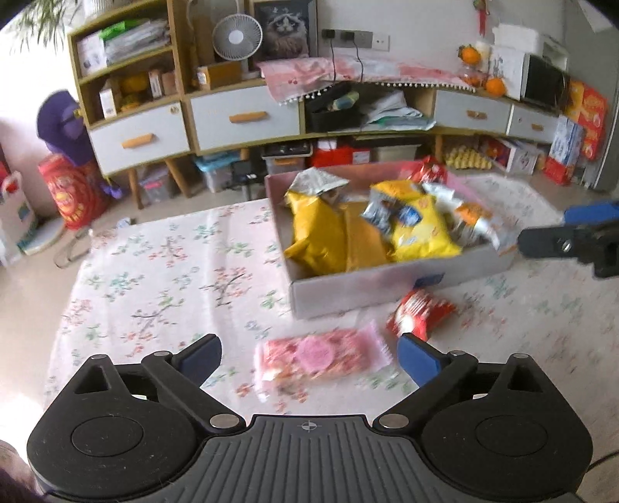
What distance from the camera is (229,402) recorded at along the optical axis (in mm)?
196

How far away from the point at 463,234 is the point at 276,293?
0.650 ft

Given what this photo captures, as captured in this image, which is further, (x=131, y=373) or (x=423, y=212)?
(x=423, y=212)

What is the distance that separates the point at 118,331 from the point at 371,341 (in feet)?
0.798

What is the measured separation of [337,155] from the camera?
3.379ft

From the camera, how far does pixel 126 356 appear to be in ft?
0.724

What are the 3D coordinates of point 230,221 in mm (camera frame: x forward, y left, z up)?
(359, 102, 58)

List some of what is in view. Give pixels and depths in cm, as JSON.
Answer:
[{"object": "red snack bag", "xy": [419, 311], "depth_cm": 20.6}, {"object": "floral cloth", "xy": [155, 278], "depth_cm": 29.2}, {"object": "pink box", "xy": [371, 276], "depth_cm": 22.4}, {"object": "pink snack pack", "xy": [320, 358], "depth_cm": 19.9}]

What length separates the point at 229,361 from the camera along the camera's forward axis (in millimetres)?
221

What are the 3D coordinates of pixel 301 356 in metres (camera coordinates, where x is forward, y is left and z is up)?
(0.201, 0.006, -0.064)

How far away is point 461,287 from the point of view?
0.856ft

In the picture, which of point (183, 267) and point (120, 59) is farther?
point (120, 59)

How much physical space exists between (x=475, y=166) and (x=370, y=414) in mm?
1391

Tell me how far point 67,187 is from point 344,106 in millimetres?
1126

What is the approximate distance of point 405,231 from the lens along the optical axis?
9.85 inches

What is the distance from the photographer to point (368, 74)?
0.836m

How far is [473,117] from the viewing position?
3.238 feet

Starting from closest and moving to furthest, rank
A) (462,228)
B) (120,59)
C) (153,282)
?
(462,228), (153,282), (120,59)
